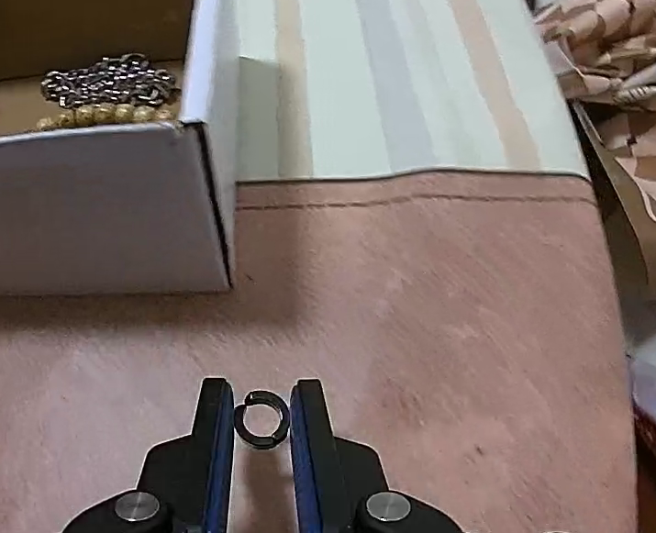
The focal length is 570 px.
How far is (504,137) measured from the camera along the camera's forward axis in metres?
0.207

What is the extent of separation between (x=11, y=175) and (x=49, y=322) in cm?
6.2

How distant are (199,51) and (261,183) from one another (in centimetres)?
7.4

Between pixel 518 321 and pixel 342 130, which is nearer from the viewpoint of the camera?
pixel 518 321

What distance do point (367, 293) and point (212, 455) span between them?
0.091m

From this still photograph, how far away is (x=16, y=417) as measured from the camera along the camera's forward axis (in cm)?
14.4

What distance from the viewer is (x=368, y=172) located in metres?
0.196

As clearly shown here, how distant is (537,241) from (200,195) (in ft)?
0.378

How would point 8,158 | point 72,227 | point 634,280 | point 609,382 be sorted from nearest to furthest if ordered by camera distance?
point 8,158 → point 72,227 → point 609,382 → point 634,280

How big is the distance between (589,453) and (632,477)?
0.68 inches

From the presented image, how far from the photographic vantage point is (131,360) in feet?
0.512

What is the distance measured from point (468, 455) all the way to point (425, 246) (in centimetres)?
6.8

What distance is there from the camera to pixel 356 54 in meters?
0.230

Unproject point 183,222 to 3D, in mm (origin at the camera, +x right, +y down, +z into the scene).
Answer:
(-36, -11, 137)

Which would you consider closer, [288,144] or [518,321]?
[518,321]

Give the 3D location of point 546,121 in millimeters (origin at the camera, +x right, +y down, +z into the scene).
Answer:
(90, -57, 213)

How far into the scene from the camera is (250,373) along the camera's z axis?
156mm

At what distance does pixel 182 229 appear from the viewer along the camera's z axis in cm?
14.0

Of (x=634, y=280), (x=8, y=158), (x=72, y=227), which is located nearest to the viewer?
(x=8, y=158)

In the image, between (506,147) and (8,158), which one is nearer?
(8,158)

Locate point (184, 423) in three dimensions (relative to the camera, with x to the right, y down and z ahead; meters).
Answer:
(-0.038, 0.043, 0.148)

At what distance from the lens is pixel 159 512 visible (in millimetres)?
71

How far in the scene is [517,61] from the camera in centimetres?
23.0
